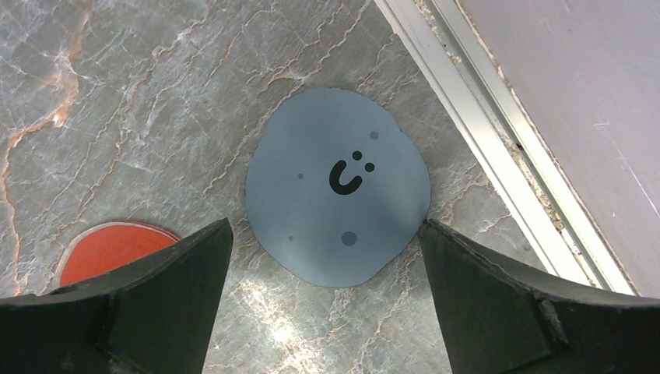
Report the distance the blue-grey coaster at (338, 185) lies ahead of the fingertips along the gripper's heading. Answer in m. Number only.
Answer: 0.016
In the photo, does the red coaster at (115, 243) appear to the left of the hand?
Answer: Yes.
